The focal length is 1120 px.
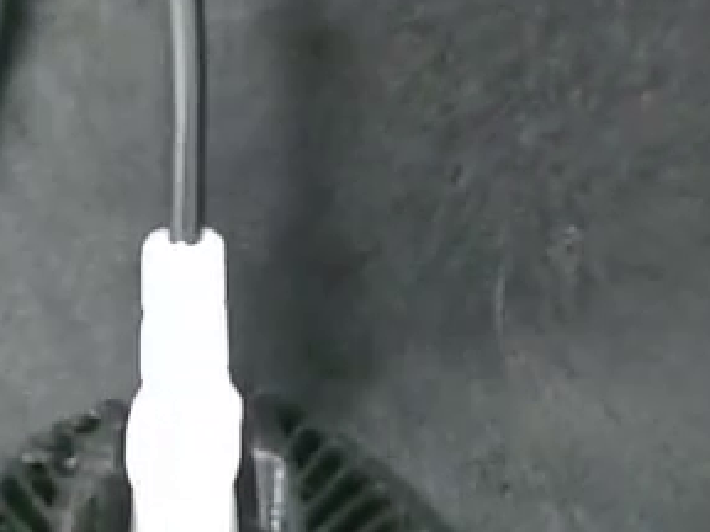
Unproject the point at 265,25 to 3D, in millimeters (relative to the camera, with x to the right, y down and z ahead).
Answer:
(-9, -25, 115)

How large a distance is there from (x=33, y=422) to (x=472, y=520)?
5.4 cm

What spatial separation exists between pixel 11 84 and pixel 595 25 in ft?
0.20

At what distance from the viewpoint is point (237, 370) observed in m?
0.13

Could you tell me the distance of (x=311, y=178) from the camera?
0.395 ft

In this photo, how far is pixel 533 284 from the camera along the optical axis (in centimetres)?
12.4

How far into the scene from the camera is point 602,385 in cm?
12.8

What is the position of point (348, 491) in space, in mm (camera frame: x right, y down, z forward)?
(-1, 23, 113)

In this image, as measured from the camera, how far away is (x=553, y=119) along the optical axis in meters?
0.12

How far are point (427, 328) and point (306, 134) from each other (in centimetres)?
2.6

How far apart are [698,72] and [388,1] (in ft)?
0.10

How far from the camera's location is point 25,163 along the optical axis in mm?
121

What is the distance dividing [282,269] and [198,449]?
0.02 metres

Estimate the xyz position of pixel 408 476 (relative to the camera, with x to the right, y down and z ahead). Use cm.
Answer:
(0.6, 2.5, 13.3)

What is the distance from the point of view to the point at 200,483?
4.62 inches

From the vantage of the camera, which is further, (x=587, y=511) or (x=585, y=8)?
(x=587, y=511)

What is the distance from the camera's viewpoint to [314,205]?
0.398 ft

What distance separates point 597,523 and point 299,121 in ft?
0.20

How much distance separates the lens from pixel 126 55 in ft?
0.38
